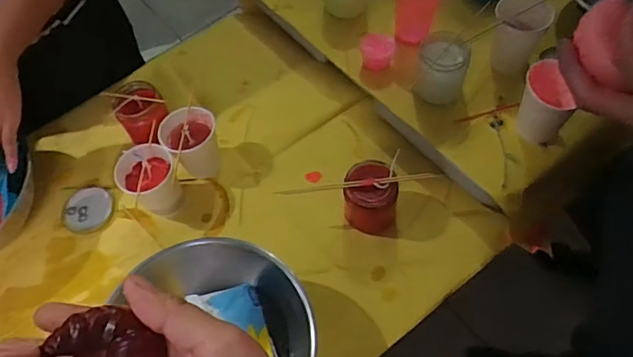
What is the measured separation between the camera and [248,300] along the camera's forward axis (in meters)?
0.56

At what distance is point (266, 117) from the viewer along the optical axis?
0.75 meters

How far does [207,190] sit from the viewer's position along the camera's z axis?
70.0cm

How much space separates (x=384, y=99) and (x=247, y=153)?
0.21 meters

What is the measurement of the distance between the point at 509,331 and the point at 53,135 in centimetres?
94.9

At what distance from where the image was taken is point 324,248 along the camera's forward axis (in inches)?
25.96

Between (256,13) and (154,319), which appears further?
(256,13)

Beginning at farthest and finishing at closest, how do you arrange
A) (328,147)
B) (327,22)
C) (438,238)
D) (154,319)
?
(327,22), (328,147), (438,238), (154,319)

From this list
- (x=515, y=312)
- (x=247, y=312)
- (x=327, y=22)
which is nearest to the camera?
(x=247, y=312)

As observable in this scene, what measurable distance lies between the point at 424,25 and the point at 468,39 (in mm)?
115

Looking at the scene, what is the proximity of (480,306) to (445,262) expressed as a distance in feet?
1.88

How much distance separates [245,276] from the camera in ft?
2.02

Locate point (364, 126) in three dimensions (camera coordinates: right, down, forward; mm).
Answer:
(70, -75, 730)

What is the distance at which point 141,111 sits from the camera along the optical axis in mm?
711

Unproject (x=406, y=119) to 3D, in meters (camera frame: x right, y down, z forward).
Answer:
(0.121, -0.079, 0.673)

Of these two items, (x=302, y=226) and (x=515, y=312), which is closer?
(x=302, y=226)

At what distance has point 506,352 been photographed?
1.10 metres

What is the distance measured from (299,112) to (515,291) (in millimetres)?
597

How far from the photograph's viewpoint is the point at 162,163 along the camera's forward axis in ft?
2.19

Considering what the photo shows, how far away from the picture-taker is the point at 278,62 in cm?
81.9

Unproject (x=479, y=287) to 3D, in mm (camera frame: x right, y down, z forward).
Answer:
(360, 241, 1109)

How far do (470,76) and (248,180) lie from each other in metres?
0.34
